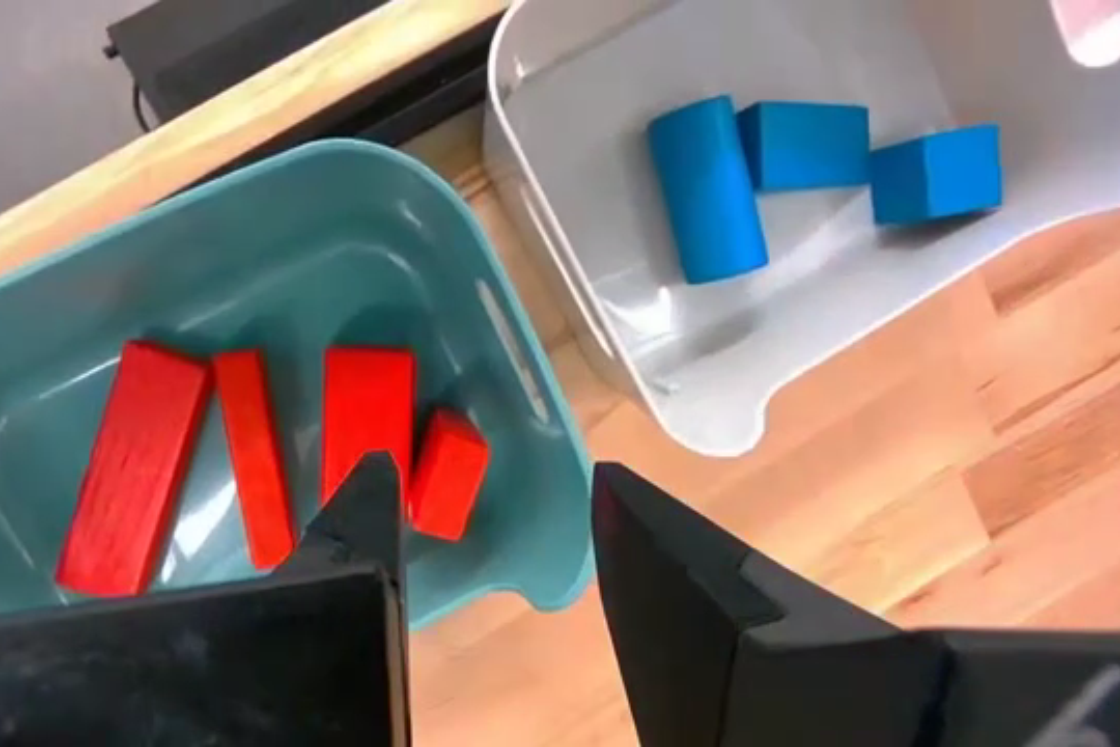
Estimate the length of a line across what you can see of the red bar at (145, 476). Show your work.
Real size: about 3.0 cm
Edge pixels: (91, 460), (178, 486)
Size in pixels = sqrt((178 - 91)^2 + (486 - 460)^2) = 91 px
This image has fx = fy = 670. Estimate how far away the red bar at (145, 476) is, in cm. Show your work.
Depth = focal length * real size / size in pixels = 670 * 3.0 / 91 = 22.1 cm
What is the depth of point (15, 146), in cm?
98.1
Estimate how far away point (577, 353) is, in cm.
26.5
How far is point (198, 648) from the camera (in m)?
0.040
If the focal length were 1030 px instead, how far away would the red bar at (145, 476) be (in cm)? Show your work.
Depth = focal length * real size / size in pixels = 1030 * 3.0 / 91 = 34.0 cm
